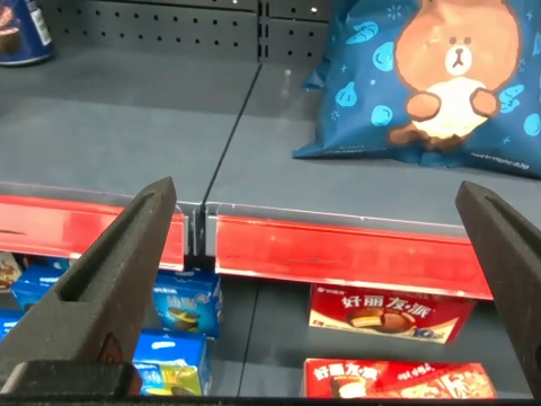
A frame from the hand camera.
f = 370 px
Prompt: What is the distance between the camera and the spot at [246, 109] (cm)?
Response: Approx. 38.4 cm.

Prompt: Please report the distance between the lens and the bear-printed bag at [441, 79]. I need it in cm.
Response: Approx. 27.2 cm.

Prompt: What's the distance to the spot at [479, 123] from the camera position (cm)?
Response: Approx. 27.5 cm.

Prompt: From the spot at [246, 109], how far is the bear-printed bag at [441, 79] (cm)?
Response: Approx. 19.1 cm.

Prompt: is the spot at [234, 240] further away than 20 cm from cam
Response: Yes.

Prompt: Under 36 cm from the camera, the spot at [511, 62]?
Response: Yes.

